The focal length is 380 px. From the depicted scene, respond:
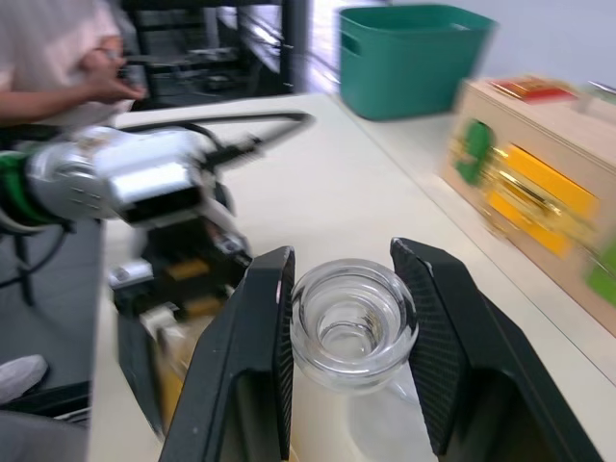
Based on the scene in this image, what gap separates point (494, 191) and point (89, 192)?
0.397 meters

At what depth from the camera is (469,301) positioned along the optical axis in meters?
0.067

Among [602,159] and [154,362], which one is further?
[602,159]

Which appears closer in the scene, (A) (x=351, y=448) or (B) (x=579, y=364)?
(A) (x=351, y=448)

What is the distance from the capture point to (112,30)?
3.190 ft

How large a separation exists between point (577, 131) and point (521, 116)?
54 millimetres

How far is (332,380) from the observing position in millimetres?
78

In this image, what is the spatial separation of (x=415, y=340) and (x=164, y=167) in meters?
0.153

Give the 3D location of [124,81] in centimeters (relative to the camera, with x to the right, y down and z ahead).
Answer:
(-42.6, -33.9, 86.9)

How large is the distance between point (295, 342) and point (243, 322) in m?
0.021

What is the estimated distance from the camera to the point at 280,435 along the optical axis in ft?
0.211

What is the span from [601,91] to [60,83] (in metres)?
1.045

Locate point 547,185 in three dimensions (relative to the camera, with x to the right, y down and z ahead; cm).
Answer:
(23.2, -4.1, 36.3)

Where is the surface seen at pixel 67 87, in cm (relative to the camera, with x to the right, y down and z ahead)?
(-54.7, -32.0, 85.0)

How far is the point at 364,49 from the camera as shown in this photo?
0.582m

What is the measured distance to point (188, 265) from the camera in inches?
7.76

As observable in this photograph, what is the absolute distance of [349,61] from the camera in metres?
0.631

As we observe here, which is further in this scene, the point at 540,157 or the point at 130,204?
the point at 540,157

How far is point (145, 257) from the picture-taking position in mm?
195

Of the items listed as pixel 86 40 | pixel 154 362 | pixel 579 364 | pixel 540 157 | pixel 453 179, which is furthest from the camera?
pixel 86 40

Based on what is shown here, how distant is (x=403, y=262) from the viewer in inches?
3.69

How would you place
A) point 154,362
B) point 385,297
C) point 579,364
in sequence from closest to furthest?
point 385,297 < point 154,362 < point 579,364

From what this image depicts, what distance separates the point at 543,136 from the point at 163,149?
35.4 cm
